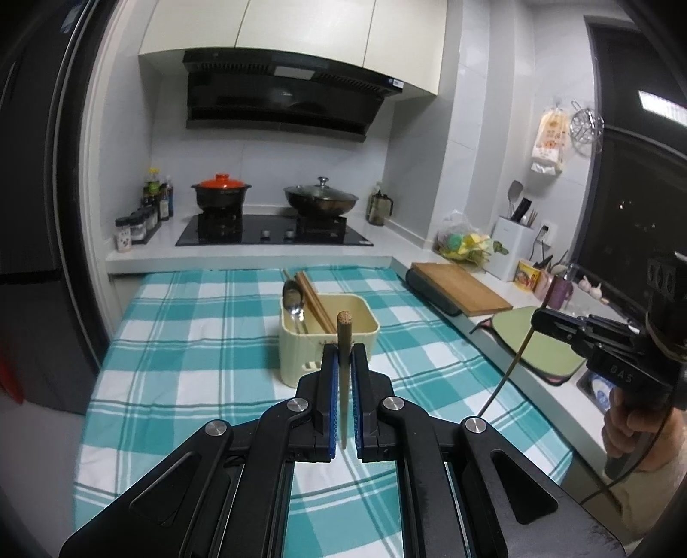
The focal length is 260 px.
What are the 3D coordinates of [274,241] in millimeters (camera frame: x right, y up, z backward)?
(-241, 156, -930)

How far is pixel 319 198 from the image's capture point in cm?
96.7

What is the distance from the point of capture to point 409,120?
113.8 centimetres

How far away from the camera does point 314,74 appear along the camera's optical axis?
2.637ft

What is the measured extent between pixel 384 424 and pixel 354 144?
4.750 feet

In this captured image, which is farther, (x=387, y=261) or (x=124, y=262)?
(x=387, y=261)

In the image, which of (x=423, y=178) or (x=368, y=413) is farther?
(x=423, y=178)

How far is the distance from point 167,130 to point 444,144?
4.184 feet

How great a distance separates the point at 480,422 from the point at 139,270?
90.6cm

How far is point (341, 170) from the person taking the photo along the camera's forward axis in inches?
52.51

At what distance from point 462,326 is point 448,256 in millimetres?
478

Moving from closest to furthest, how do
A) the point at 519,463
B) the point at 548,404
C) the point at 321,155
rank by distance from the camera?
the point at 519,463, the point at 548,404, the point at 321,155

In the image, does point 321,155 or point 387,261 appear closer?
point 387,261

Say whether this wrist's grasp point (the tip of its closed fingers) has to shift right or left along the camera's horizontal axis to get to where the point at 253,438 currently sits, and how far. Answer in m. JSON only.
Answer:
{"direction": "left", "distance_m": 0.025}

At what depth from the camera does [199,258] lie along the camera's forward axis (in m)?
0.730

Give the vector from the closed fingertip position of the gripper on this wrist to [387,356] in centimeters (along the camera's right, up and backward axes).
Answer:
(10.1, -12.3, -42.5)

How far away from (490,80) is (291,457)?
4.691 feet

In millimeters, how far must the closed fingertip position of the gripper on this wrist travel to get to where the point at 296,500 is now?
283

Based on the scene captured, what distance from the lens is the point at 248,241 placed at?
891mm

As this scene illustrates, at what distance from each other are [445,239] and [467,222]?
137 mm

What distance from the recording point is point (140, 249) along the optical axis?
27.70 inches

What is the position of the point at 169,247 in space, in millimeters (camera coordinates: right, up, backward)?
(-583, 126, -758)

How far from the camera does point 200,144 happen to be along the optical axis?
3.315 feet

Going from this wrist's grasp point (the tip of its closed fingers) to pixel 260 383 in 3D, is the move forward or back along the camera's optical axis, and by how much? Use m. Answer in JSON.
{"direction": "forward", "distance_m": 0.304}

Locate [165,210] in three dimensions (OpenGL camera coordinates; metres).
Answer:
(-0.804, 0.337, -0.986)

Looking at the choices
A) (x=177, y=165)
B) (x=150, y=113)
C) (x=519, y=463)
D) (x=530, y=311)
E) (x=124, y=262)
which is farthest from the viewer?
(x=177, y=165)

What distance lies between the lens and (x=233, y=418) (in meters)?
0.356
